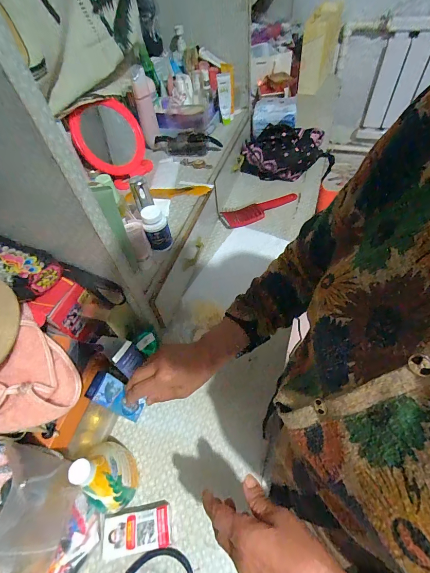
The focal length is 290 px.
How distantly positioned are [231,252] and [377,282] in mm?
597

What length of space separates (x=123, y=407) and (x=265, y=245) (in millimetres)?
540

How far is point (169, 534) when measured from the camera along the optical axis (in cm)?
44.7

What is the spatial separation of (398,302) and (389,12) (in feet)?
6.035

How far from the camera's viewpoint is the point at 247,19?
37.98 inches

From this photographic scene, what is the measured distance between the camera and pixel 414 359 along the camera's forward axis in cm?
18.2

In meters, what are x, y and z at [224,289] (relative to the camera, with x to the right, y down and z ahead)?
(0.025, 0.009, 0.796)

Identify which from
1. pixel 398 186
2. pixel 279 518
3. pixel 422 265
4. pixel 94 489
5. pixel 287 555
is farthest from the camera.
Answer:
pixel 94 489

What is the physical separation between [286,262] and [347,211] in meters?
0.144

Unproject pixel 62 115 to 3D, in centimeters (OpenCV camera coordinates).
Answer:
(-31.3, -35.0, 59.6)

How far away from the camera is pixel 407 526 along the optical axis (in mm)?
176

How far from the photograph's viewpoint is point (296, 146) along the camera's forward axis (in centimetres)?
93.1

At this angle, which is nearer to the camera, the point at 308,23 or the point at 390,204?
the point at 390,204

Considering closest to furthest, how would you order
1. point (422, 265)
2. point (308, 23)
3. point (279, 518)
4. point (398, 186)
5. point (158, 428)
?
point (422, 265) → point (398, 186) → point (279, 518) → point (158, 428) → point (308, 23)

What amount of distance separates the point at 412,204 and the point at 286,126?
899 mm

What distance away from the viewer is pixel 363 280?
9.24 inches

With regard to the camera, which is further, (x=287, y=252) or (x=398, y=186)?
(x=287, y=252)

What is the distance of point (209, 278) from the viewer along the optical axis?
791 millimetres

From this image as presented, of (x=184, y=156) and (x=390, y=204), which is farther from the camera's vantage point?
(x=184, y=156)

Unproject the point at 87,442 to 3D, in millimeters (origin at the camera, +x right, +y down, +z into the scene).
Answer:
(-218, 268, 498)

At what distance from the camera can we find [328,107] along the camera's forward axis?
163.2 centimetres

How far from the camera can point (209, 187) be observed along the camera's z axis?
0.713 meters

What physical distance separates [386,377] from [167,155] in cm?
78.6
